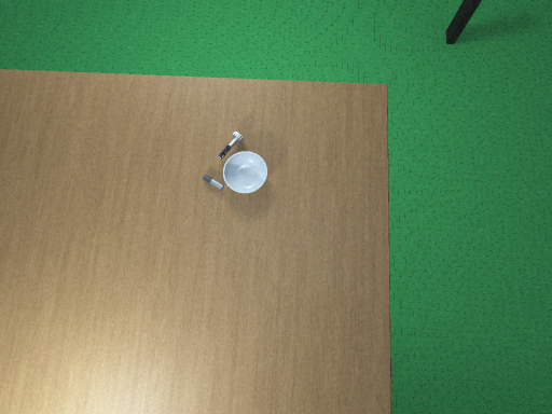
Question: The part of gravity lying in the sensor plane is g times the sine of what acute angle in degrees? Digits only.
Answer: 15

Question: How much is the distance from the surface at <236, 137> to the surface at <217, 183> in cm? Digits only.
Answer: 12

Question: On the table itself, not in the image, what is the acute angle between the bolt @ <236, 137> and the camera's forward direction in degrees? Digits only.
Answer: 44

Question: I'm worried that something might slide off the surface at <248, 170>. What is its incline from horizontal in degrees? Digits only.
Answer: 2

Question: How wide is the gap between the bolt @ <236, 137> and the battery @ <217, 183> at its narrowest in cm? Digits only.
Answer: 5

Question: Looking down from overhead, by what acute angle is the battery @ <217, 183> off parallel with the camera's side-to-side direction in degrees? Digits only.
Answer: 32

